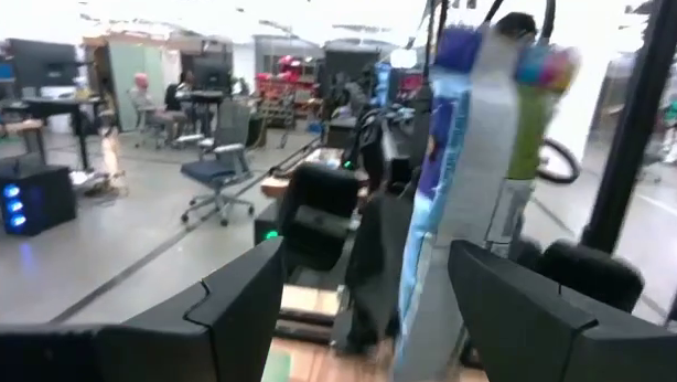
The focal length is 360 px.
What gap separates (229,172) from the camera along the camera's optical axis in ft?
13.64

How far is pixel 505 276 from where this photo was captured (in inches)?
3.06

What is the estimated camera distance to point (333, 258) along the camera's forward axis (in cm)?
20.7

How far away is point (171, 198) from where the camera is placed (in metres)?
4.49

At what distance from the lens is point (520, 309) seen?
0.233ft

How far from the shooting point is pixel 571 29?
13.312 feet

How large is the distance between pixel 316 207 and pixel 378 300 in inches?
2.38

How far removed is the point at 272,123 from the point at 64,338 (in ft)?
19.99

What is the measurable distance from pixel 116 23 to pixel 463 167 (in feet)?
22.61

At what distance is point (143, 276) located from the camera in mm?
2783

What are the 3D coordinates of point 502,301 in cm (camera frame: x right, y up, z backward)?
(3.6, -2.4, -7.7)

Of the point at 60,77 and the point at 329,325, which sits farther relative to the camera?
the point at 60,77

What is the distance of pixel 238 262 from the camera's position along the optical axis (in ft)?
0.28

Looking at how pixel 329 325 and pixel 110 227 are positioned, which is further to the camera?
pixel 110 227

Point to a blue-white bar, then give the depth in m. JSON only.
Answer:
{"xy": [446, 182], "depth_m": 0.106}

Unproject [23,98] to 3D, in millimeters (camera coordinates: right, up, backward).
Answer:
(-3489, 1020, -3971)

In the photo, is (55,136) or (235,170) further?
(55,136)

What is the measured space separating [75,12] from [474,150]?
6816 millimetres
